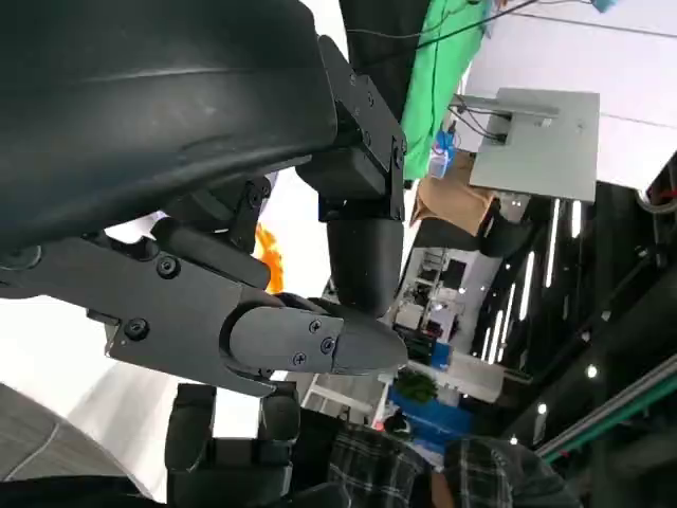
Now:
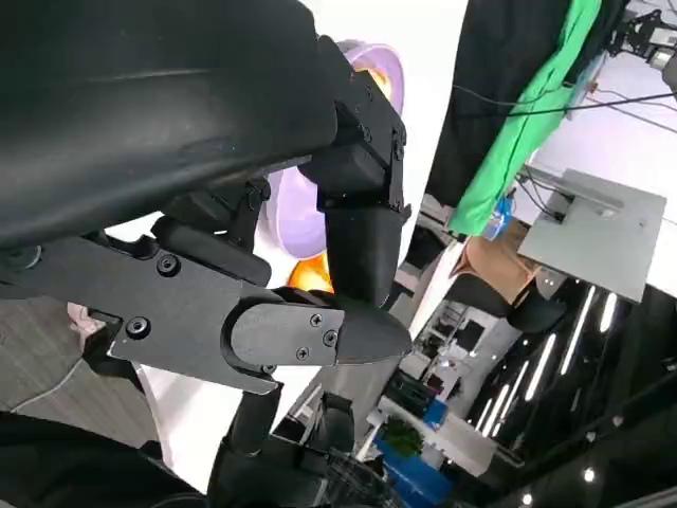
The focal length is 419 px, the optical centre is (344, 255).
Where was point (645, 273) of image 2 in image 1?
[594, 171]
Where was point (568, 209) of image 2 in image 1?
[508, 128]
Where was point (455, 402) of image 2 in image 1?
[457, 340]
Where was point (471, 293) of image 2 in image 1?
[438, 235]
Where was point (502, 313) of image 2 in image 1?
[474, 246]
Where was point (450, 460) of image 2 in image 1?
[465, 395]
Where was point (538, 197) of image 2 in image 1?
[477, 124]
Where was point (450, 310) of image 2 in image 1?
[430, 255]
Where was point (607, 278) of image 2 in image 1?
[559, 186]
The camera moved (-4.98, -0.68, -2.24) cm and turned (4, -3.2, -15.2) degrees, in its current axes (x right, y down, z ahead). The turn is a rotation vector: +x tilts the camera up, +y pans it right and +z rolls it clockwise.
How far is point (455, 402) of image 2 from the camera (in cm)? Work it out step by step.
Match in image 1: (457, 340)
Lens distortion: small
With the camera's turn undone = (457, 340) rotated by (-4, 3.2, 15.2) degrees = (453, 403)
Shift in x = 453 − 455 = -2 px, too small to triangulate
Depth ≈ 577.8 cm
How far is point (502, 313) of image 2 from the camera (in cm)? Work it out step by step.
Match in image 1: (474, 246)
Lens distortion: small
With the camera's turn undone = (474, 246) rotated by (-4, 3.2, 15.2) degrees = (494, 313)
Shift in x = 494 − 502 = -8 px, too small to triangulate
Depth ≈ 207.5 cm
